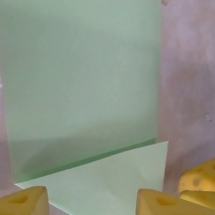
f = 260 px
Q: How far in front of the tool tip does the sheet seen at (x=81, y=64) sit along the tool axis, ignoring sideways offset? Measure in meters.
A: It's 0.060 m.
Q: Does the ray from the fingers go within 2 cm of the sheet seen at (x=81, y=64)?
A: No.
